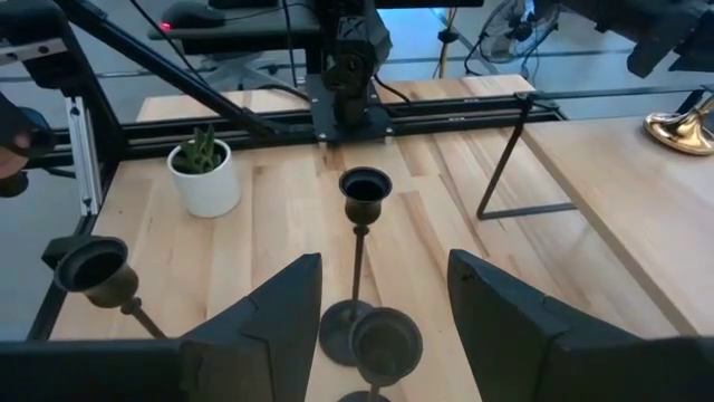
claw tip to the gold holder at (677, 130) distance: 412mm
